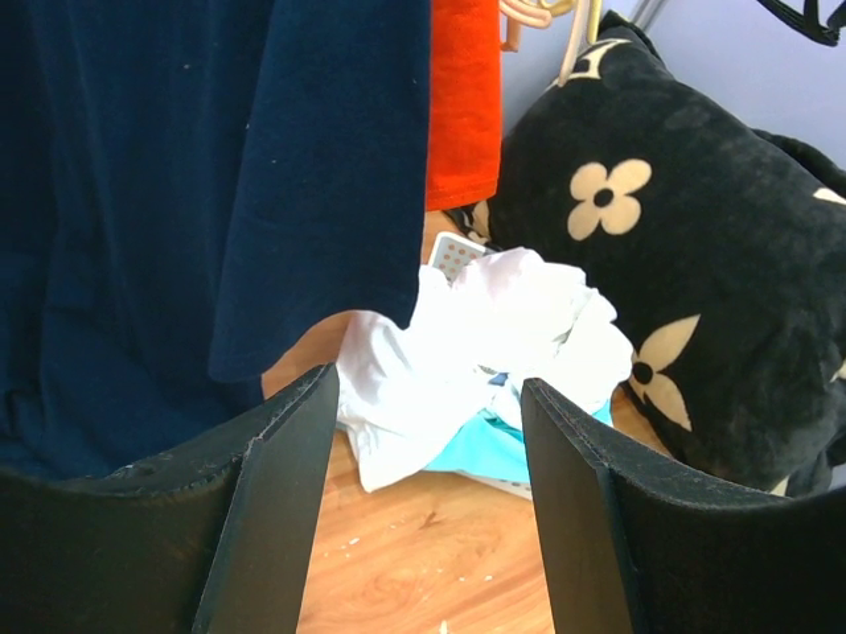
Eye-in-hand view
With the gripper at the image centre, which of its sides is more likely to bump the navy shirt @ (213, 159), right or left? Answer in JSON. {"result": "left"}
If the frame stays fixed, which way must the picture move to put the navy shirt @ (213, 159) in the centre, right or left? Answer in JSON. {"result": "right"}
